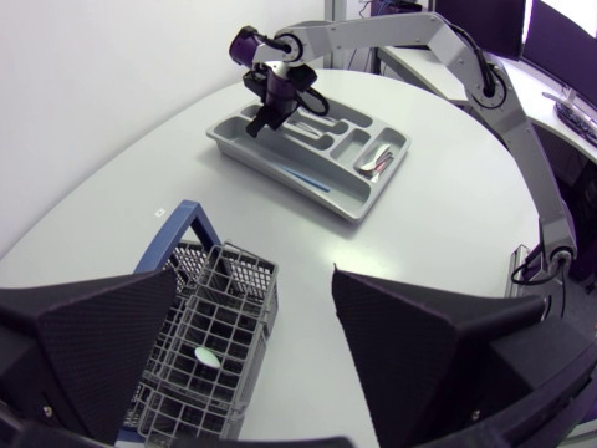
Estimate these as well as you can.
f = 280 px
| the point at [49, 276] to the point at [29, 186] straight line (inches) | 8.9 |
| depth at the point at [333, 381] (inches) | 12.8 |
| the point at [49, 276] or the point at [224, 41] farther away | point at [224, 41] |
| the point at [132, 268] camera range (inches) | 16.1 |
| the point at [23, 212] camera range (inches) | 16.2 |
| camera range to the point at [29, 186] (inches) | 16.0 |
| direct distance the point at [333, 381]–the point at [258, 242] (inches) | 9.6 |
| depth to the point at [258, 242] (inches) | 17.8 |
